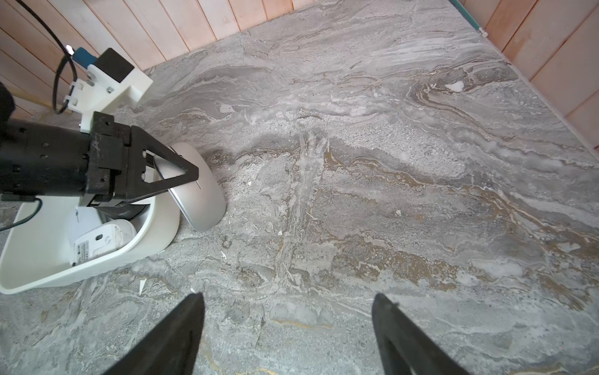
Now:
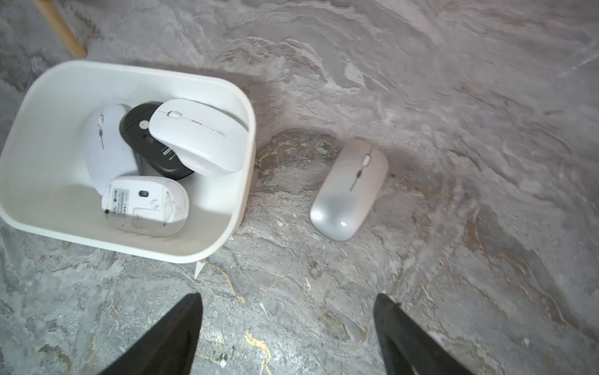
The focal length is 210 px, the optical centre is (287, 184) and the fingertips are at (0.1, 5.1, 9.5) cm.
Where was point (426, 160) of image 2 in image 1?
[285, 131]
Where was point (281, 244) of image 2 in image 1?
[199, 236]
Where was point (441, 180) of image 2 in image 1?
[298, 138]
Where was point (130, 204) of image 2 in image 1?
[90, 249]
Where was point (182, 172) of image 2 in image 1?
[134, 211]
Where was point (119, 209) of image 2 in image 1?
[83, 258]
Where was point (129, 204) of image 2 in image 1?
[90, 249]
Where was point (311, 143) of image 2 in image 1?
[207, 160]
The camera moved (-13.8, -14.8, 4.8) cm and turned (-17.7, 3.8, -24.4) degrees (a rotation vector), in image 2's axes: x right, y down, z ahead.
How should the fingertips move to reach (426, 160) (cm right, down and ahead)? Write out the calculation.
In image 1: (285, 131)
Lens distortion: small
Without the rotation = (285, 131) rotated by (17.7, -3.8, 24.4) degrees = (310, 57)
Disparity in x = 310 - 426 = -116 px
Pixels from centre = 310 - 287 = 23 px
Depth = (focal length × move right - pixels from centre × move ahead) / disparity = (210 × (-13.8) - 23 × 4.8) / (-116) = (-2898 - 110.4) / (-116) = -3008.4 / (-116) = 25.9 cm
Right of the camera ≈ 17.3 cm
Down from the camera ≈ -2.8 cm
Offset = (right, down, depth) - fingertips = (17.3, -2.8, 25.9) - (0.1, 5.1, 9.5) = (17.2, -7.9, 16.4) cm
Between the fingers? no
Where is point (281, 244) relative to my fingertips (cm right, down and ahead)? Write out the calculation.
In image 1: (199, 236)
Lens distortion: small
Without the rotation = (199, 236) rotated by (17.7, -3.8, 24.4) degrees = (182, 127)
Disparity in y = 127 - 244 = -117 px
Pixels from centre = 127 - 184 = -57 px
Depth = (focal length × move down - pixels from centre × move ahead) / disparity = (210 × (-14.8) - (-57) × 4.8) / (-117) = (-3108 - (-273.6)) / (-117) = -2834.4 / (-117) = 24.2 cm
Right of the camera ≈ -0.7 cm
Down from the camera ≈ 6.5 cm
Offset = (right, down, depth) - fingertips = (-0.7, 6.5, 24.2) - (0.1, 5.1, 9.5) = (-0.8, 1.4, 14.7) cm
Between the fingers? no
